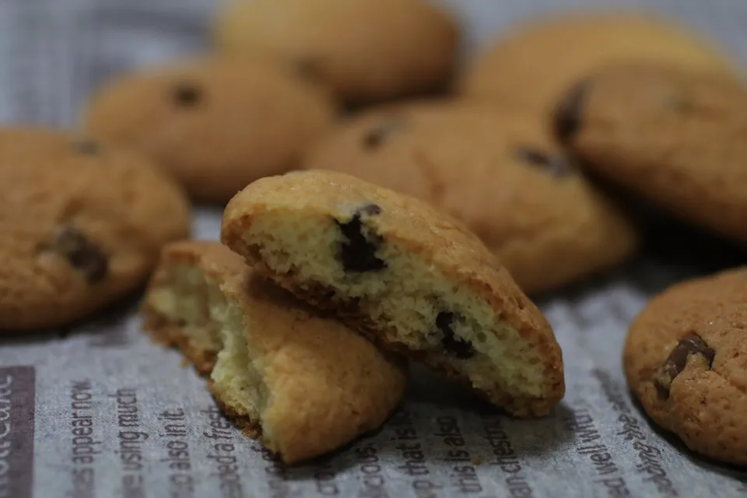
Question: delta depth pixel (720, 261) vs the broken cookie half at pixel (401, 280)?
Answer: 6.8 centimetres

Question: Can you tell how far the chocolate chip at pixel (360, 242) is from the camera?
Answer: 17.1 centimetres

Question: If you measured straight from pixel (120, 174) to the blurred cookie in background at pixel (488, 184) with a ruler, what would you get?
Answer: 6.3 centimetres

